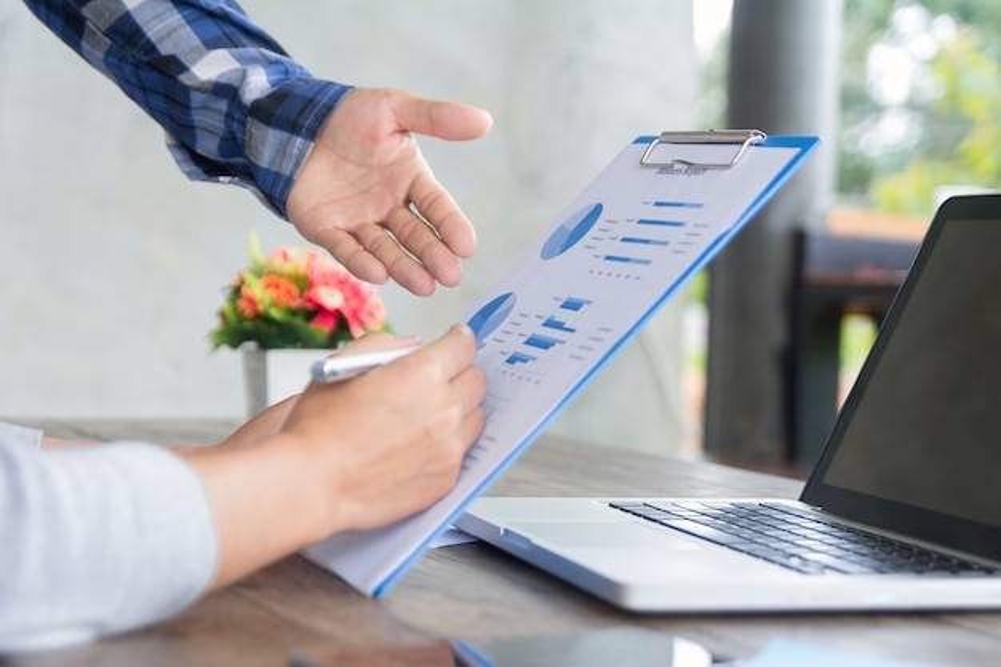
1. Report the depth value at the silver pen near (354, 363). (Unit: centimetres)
96.4 centimetres or so.
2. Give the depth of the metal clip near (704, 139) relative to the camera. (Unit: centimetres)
Looks like 106.0 centimetres.
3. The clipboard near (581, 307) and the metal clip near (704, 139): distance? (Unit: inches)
Just about 4.5 inches.
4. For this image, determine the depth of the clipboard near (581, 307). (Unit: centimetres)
It's roughly 102.0 centimetres from the lens.
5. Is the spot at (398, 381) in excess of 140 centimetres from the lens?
No.
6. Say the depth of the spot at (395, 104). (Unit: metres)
Roughly 1.238 metres.
